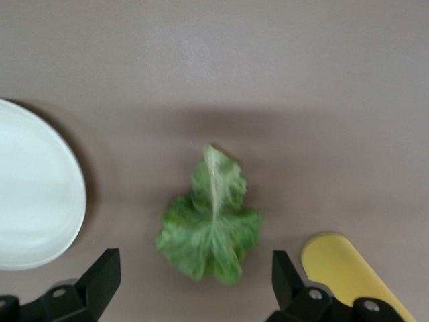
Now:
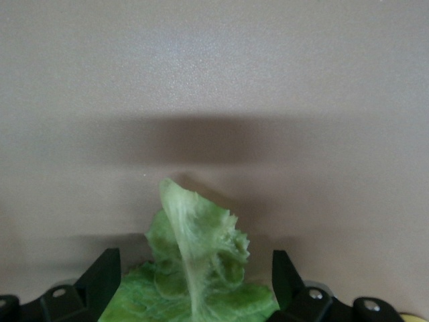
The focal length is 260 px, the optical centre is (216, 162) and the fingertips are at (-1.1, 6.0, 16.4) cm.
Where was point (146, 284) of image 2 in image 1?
[186, 204]
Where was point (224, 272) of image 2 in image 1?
[232, 197]
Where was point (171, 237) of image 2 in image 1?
[205, 176]
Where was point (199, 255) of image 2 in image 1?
[219, 186]
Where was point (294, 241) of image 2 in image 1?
[272, 185]
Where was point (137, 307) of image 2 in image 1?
[181, 215]
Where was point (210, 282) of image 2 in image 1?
[223, 202]
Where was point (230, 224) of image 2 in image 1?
[237, 171]
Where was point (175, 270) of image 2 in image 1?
[204, 196]
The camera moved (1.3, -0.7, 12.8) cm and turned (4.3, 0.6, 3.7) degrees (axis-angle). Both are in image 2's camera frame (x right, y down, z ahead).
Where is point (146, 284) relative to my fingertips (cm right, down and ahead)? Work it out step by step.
In image 1: (186, 204)
Lens distortion: small
Without the rotation = (186, 204) rotated by (-4.3, -0.6, -3.7) degrees = (186, 226)
Shift in y = 226 - 284 = -58 px
Pixels from centre = 226 - 162 = 64 px
Depth = (focal length * move down - pixels from centre * move ahead) / shift = (260 * (-0.7) - 64 * 12.8) / (-58) = (-182 - 819.2) / (-58) = -1001.2 / (-58) = 17.3 cm
Right of the camera = (x - centre x) * depth / focal length = (146 - 216) * 17.3 / 260 = -4.7 cm
Down from the camera = (y - centre y) * depth / focal length = (284 - 162) * 17.3 / 260 = 8.1 cm
Offset = (right, down, depth) - fingertips = (-4.7, 8.1, 17.3) - (-1.1, 6.0, 16.4) = (-3.6, 2.1, 0.9) cm
If I closed now, would that point be between the fingertips? no
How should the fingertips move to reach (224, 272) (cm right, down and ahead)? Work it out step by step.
In image 1: (232, 197)
Lens distortion: small
Without the rotation = (232, 197) rotated by (-4.3, -0.6, -3.7) degrees = (232, 216)
Shift in y = 216 - 272 = -56 px
Pixels from centre = 216 - 162 = 54 px
Depth = (focal length * move down - pixels from centre * move ahead) / shift = (260 * (-0.7) - 54 * 12.8) / (-56) = (-182 - 691.2) / (-56) = -873.2 / (-56) = 15.6 cm
Right of the camera = (x - centre x) * depth / focal length = (224 - 216) * 15.6 / 260 = 0.5 cm
Down from the camera = (y - centre y) * depth / focal length = (272 - 162) * 15.6 / 260 = 6.6 cm
Offset = (right, down, depth) - fingertips = (0.5, 6.6, 15.6) - (-1.1, 6.0, 16.4) = (1.6, 0.6, -0.8) cm
If I closed now, would that point be between the fingertips? yes
